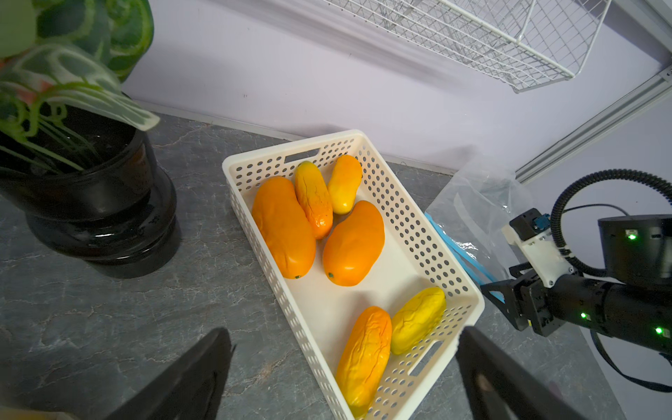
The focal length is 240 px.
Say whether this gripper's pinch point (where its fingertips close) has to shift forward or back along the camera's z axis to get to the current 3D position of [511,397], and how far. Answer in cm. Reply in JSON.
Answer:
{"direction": "back", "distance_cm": 2.8}

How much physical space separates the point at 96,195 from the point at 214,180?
21.4 cm

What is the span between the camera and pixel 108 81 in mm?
112

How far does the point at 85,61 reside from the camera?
104 mm

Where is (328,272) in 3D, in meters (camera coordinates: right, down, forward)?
(-0.014, 0.083, 0.322)

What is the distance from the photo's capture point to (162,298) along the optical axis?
0.278 m

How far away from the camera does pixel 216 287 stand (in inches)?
11.95

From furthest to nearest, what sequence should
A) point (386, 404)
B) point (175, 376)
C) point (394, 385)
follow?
1. point (394, 385)
2. point (386, 404)
3. point (175, 376)

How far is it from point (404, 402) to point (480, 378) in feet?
0.705

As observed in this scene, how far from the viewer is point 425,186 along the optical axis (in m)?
0.572

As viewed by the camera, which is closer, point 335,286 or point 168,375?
point 168,375

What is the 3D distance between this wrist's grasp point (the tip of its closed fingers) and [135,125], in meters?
0.131

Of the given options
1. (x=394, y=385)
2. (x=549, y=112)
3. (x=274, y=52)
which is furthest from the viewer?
(x=549, y=112)

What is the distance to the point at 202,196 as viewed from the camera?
0.354 metres

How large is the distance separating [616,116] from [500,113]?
0.914ft

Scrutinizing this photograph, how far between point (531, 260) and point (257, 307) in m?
0.363

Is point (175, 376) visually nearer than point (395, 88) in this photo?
Yes

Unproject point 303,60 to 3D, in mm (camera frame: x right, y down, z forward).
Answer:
(-60, -229, 394)

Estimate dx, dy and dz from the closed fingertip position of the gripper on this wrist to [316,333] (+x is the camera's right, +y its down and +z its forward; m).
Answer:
(-0.031, 0.110, 0.226)

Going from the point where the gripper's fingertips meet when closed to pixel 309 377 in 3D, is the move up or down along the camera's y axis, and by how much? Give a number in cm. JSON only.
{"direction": "down", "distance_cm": 14.9}

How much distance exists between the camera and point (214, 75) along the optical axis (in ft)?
1.284

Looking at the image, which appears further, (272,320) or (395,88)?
(395,88)

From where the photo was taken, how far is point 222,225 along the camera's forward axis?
0.345 m

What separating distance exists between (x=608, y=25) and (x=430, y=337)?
582 millimetres

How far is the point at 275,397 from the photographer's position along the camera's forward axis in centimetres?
27.2

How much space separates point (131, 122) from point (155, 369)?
257mm

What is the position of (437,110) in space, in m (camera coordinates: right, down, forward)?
(0.213, -0.195, 0.511)
